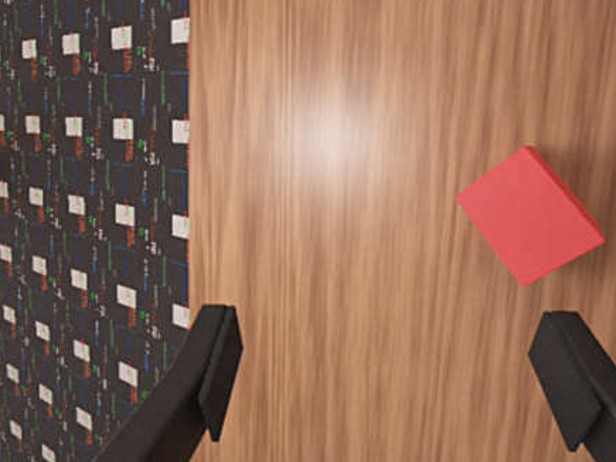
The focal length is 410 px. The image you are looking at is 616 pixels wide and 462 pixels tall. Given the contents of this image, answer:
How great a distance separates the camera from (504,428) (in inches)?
12.64

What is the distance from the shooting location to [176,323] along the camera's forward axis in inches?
74.13

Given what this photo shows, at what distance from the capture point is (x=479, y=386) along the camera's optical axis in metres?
0.326

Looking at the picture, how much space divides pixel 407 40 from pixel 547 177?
162mm

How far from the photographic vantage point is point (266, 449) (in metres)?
0.468

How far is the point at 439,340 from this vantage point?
33.8cm

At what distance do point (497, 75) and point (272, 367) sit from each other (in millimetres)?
347

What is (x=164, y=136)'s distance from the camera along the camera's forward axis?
1735mm

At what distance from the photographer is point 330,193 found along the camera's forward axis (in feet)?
1.214

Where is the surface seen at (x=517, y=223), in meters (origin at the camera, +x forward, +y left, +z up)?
(0.228, -0.121, 0.005)

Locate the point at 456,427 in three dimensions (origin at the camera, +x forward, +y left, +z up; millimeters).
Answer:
(343, -122, -158)

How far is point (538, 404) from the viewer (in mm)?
304
